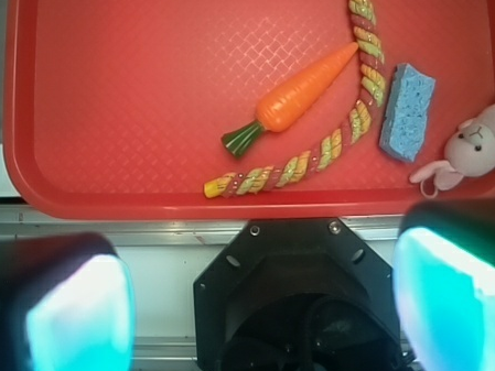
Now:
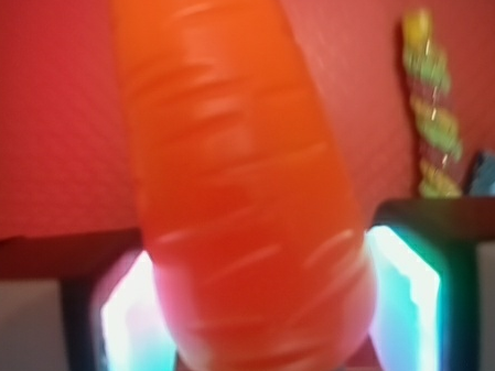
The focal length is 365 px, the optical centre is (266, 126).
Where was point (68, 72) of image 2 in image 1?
[154, 28]
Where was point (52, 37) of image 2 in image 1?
[144, 9]
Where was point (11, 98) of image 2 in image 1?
[118, 45]
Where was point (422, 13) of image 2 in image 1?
out of view
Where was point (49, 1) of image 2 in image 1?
out of view
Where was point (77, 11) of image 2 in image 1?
out of view
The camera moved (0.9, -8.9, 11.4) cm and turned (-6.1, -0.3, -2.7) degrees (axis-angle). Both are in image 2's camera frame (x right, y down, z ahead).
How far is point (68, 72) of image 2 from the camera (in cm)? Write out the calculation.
In image 1: (154, 28)
Lens distortion: small
Corrected for the turn = (154, 28) rotated by (6.1, 0.3, 2.7) degrees = (158, -20)
Shift in y = -20 - 72 = -92 px
Pixels from centre = -20 - 126 = -146 px
Depth = (focal length * move down - pixels from centre * move ahead) / shift = (365 * (-8.9) - (-146) * 11.4) / (-92) = (-3248.5 - (-1664.4)) / (-92) = -1584.1 / (-92) = 17.2 cm
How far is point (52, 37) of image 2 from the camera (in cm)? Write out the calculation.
In image 1: (144, 9)
Lens distortion: too large to triangulate
Estimated depth ≈ 16.7 cm
